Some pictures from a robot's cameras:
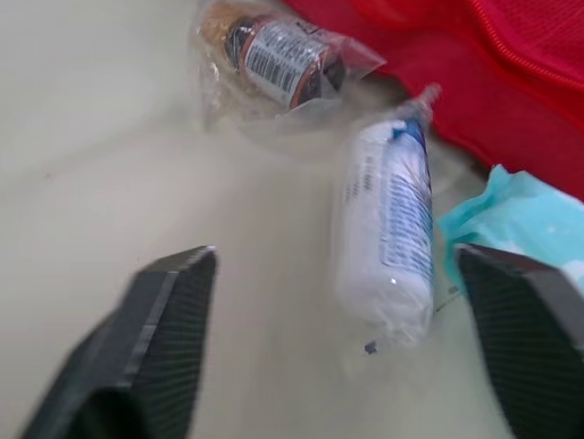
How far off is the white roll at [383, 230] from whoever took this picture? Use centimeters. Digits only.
13.0
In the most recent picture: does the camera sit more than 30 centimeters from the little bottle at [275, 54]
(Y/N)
N
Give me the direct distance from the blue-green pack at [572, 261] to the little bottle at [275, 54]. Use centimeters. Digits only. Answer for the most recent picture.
12.5
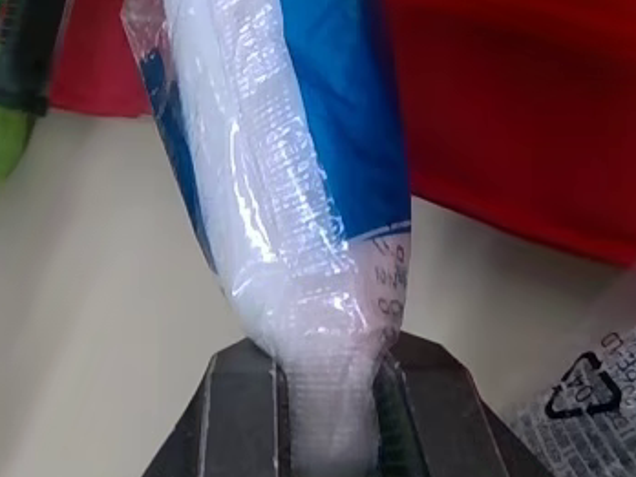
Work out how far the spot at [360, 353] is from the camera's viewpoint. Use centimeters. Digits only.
7.9
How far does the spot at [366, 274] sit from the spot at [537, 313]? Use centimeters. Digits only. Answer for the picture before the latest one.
5.7
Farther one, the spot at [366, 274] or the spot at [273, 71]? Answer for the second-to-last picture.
spot at [273, 71]
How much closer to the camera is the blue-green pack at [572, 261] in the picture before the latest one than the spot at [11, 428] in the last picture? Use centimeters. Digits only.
7.0
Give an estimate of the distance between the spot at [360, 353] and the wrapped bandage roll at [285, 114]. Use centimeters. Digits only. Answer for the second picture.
3.0
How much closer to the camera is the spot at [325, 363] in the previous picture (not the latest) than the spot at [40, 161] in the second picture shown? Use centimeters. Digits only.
9.7
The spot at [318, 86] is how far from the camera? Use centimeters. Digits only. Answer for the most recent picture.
8.9
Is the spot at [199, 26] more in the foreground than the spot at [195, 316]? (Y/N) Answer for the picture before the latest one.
N
